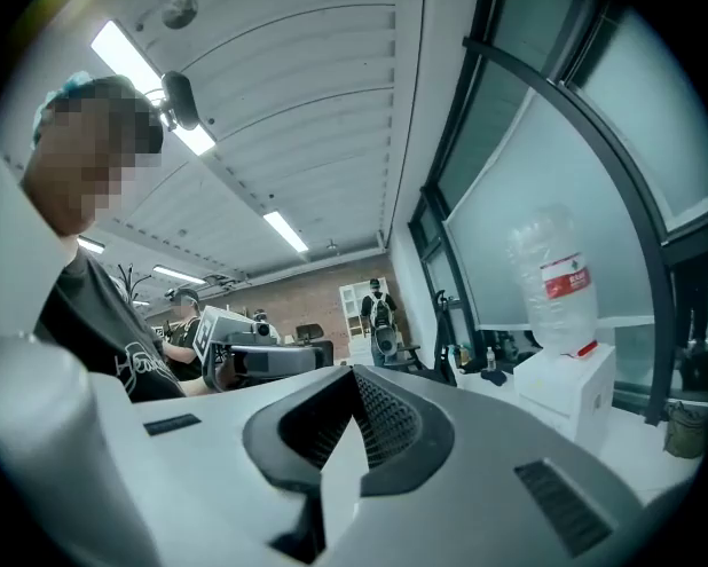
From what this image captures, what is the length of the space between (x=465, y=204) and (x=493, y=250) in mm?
525

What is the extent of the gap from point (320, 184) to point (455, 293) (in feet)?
7.32

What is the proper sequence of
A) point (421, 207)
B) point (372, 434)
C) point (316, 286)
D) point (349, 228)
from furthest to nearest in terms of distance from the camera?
point (316, 286) > point (349, 228) > point (421, 207) > point (372, 434)

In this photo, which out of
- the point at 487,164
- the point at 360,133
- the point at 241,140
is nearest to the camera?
the point at 487,164

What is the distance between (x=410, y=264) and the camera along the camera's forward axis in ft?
9.23

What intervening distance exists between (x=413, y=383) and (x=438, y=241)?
7.693 feet

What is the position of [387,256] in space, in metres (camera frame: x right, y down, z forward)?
(0.794, -0.645, 3.989)

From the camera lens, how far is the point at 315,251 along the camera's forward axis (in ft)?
12.65

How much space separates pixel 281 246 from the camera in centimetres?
311.4

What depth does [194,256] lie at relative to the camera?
2.49m

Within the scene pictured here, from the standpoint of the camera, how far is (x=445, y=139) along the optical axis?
1.27m

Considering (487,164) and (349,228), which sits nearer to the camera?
(487,164)

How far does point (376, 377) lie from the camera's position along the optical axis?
89 millimetres

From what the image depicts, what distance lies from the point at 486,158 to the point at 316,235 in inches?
112.97

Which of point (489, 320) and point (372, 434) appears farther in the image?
point (489, 320)

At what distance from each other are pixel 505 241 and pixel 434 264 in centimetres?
142.2

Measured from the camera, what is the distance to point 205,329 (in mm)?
180

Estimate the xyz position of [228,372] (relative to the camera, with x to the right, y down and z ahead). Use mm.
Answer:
(-157, 113, 176)

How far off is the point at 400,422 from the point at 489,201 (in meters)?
1.64

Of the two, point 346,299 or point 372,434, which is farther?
point 346,299

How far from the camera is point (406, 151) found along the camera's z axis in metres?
1.51

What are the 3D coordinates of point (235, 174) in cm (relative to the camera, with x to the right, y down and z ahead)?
(-131.9, -120.6, 150.1)

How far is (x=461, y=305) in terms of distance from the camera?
1.79 metres
